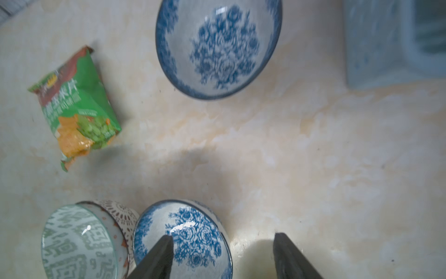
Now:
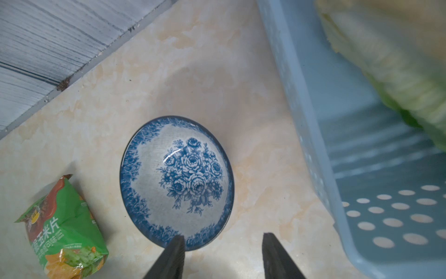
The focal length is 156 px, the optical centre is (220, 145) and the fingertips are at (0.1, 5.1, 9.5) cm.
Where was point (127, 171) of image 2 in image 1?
[165, 17]
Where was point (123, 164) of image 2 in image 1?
[161, 7]
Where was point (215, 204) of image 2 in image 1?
[243, 79]
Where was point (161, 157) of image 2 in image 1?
[196, 26]
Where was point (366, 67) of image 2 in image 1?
out of view
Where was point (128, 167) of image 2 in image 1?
[167, 13]
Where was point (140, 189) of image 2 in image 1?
[172, 47]
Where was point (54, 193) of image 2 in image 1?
[75, 59]
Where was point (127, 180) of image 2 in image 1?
[163, 28]
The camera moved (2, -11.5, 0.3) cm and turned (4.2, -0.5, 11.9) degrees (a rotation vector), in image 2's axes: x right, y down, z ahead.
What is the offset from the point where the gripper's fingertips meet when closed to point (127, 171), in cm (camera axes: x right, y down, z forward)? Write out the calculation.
Same point in image 1: (165, 17)
Lens distortion: small, but non-square pixels can throw off triangulation
Depth ≈ 15.9 cm
Right of the camera ≈ -9.5 cm
Down from the camera ≈ 2.4 cm
From the fingertips = (right, down, depth) − fingertips = (-9.5, 2.4, 15.9) − (0.1, 5.1, 9.5) = (-9.6, -2.7, 6.4) cm
Between the fingers? no
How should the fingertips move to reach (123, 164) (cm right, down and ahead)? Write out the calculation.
Same point in image 1: (161, 7)
Lens distortion: small, but non-square pixels can throw off triangulation
Depth ≈ 15.6 cm
Right of the camera ≈ -9.7 cm
Down from the camera ≈ 1.7 cm
From the fingertips = (right, down, depth) − fingertips = (-9.7, 1.7, 15.6) − (0.1, 5.1, 9.5) = (-9.8, -3.4, 6.1) cm
Between the fingers? no
